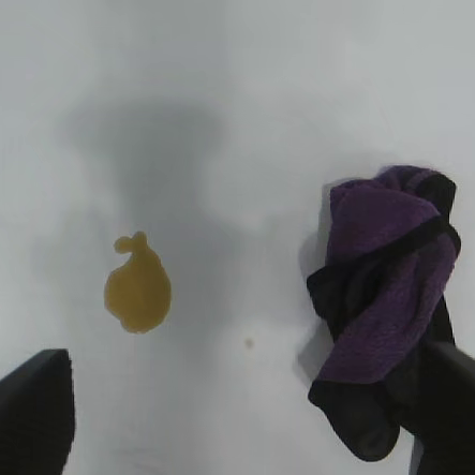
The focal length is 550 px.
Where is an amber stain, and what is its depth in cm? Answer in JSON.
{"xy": [137, 288], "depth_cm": 32.1}
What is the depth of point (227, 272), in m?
0.305
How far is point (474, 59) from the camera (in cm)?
27.6
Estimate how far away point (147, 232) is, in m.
0.322
